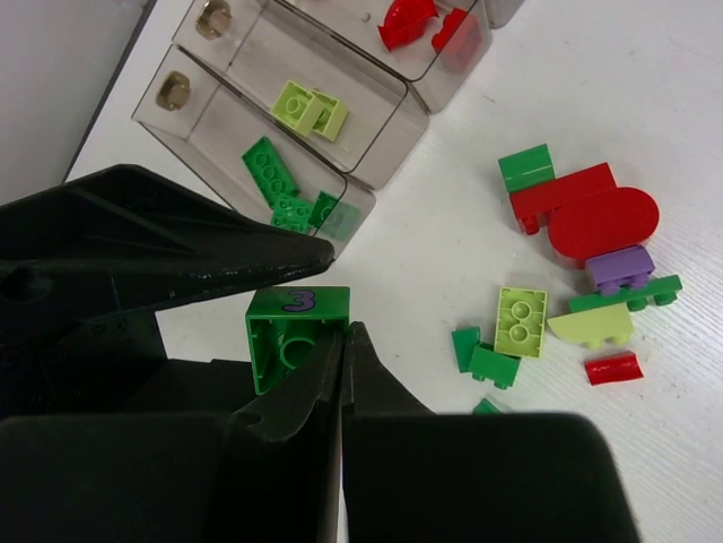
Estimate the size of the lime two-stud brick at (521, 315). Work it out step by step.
Actual span ≈ 4.6 cm
Opposite edges: (517, 356), (524, 289)
Span in pixels = √((524 − 517)² + (356 − 289)²) = 67 px
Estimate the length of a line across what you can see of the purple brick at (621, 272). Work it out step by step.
Actual span ≈ 2.0 cm
Opposite edges: (616, 251), (625, 285)
Span in pixels = √((625 − 616)² + (285 − 251)²) = 35 px
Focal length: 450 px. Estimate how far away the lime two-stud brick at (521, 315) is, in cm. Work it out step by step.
Distance = focal length × actual span / span in pixels = 450 × 4.6 / 67 = 30.9 cm
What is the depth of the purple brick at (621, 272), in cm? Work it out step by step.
Distance = focal length × actual span / span in pixels = 450 × 2.0 / 35 = 25.7 cm
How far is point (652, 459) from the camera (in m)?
0.293
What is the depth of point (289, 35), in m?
0.423
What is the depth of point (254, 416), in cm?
7.5
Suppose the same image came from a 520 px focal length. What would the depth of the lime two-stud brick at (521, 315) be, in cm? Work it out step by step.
Distance = focal length × actual span / span in pixels = 520 × 4.6 / 67 = 35.7 cm
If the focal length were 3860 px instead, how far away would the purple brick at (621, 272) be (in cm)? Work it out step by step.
Distance = focal length × actual span / span in pixels = 3860 × 2.0 / 35 = 220.6 cm
